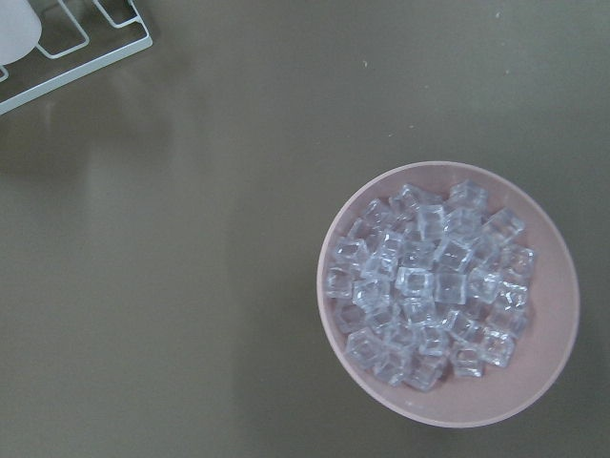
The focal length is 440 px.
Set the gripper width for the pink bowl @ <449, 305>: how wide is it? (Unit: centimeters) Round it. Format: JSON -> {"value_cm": 20}
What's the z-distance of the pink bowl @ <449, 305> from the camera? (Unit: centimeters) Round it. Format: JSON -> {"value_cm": 37}
